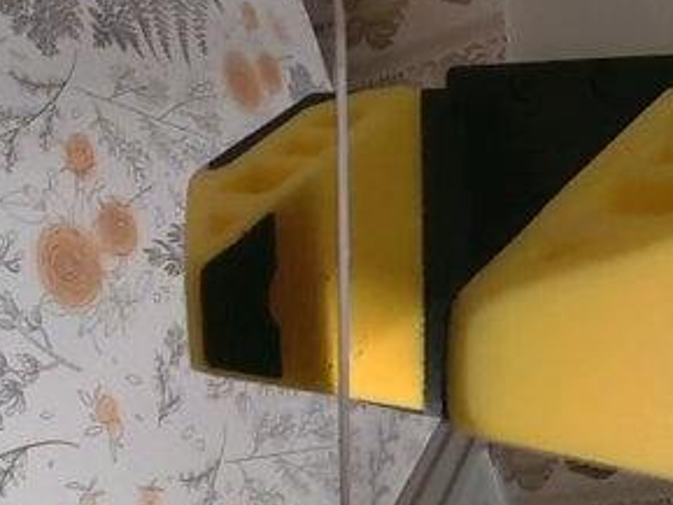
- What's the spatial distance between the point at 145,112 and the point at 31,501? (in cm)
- 21.4 cm
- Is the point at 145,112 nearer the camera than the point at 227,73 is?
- yes
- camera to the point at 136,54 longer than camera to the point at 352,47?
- no
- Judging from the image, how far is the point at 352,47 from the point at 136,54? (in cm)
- 30.8 cm
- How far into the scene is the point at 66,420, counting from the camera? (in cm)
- 37.7 cm
